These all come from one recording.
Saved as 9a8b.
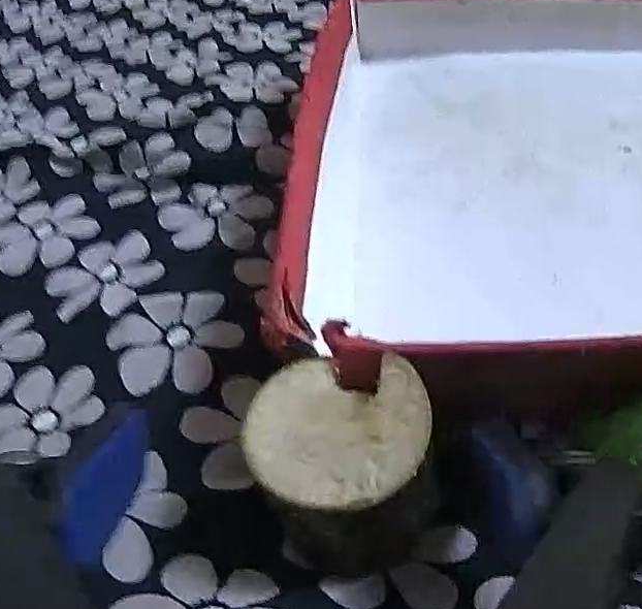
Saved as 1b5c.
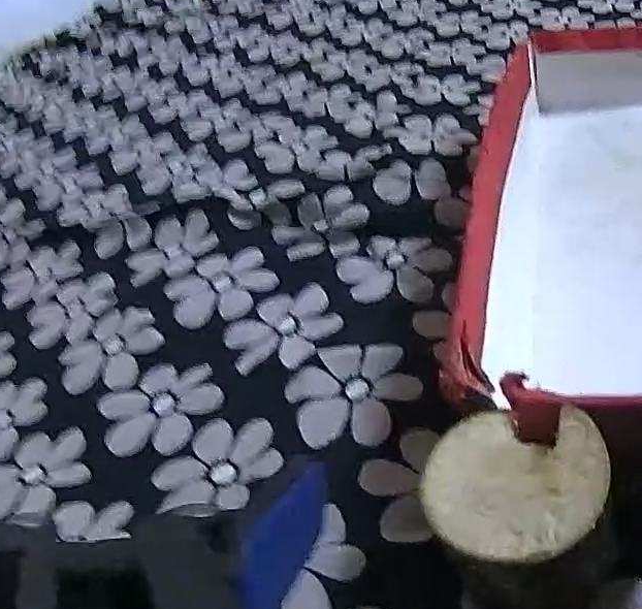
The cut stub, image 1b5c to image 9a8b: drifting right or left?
Left.
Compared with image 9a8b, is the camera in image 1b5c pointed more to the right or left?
Left.
